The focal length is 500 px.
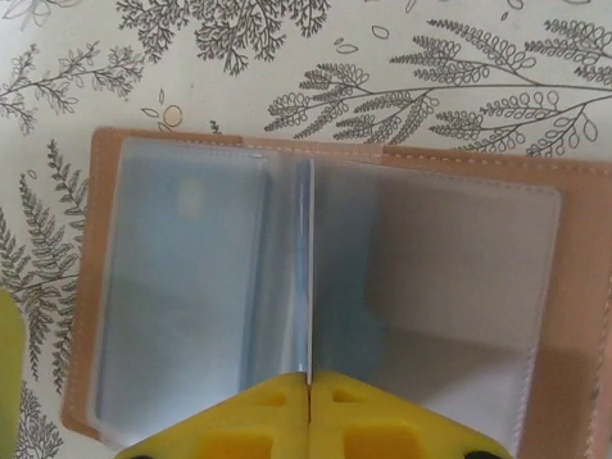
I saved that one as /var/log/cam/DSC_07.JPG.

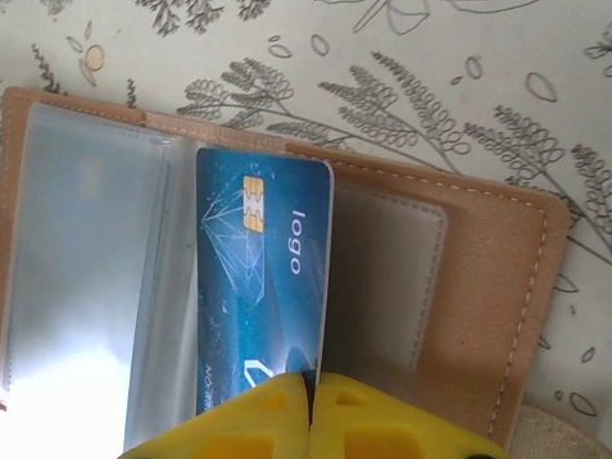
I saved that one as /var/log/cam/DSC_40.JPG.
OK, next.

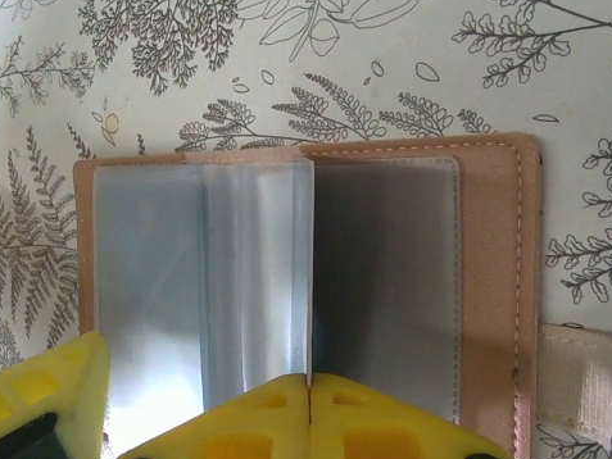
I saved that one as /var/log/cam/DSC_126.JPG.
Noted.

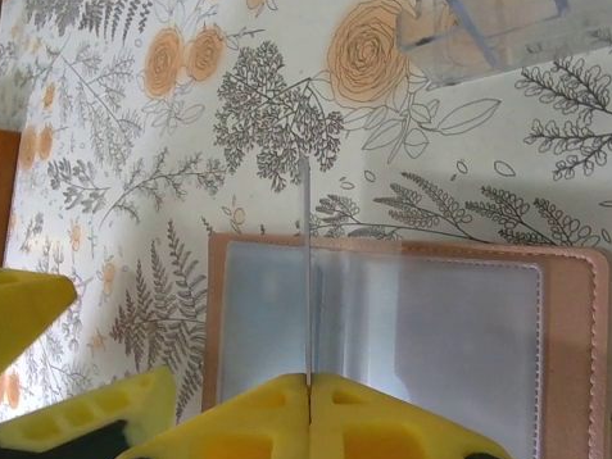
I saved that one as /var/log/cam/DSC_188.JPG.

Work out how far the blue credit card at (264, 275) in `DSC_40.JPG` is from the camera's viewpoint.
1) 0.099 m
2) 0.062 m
1
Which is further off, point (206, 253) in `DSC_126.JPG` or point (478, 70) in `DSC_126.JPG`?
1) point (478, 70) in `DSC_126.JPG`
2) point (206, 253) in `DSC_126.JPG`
2
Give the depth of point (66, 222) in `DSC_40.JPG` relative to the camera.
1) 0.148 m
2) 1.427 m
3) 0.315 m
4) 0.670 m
1
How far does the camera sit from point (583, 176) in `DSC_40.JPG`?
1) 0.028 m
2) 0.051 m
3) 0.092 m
3
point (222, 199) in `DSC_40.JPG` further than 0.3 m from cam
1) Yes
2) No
2
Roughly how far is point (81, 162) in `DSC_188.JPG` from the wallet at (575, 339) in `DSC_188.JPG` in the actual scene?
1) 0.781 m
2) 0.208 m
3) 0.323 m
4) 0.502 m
3
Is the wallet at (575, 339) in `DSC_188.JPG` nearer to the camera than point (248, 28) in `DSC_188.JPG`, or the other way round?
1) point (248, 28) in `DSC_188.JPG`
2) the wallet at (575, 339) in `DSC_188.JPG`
2
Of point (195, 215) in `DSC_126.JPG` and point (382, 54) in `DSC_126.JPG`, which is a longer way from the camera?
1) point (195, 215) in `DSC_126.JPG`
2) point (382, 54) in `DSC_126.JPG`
1
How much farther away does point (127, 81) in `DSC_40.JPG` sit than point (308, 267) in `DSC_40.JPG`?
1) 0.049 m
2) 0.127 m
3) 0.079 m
1
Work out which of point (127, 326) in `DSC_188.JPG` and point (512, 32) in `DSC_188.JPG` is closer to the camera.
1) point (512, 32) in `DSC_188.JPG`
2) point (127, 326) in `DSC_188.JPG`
1
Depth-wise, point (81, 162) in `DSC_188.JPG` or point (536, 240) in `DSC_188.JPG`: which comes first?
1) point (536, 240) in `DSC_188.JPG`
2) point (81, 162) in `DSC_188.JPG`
1
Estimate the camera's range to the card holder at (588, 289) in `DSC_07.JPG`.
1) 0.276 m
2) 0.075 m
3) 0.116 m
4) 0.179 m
3
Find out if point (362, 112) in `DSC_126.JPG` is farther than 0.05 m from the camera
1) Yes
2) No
1
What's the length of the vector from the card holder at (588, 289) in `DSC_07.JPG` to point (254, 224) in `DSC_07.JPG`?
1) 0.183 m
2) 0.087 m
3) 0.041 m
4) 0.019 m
2
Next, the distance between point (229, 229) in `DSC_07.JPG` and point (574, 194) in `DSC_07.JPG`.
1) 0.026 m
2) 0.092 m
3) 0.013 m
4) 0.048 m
2
